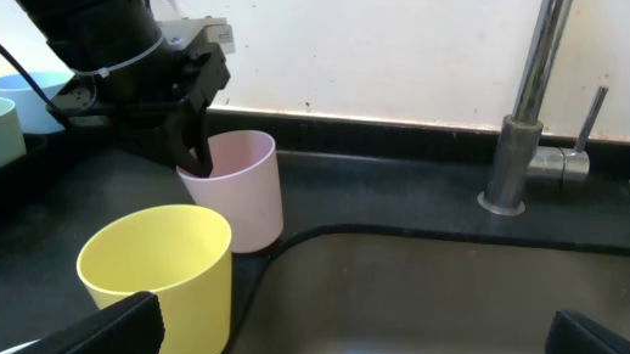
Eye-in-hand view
To help someone find the faucet at (539, 94), should I tell them to look left of the pink cup at (246, 185) in the image?
no

If the gripper drifted off the pink cup at (246, 185) and ended up over the faucet at (539, 94), which way did it drift, left or right?
right

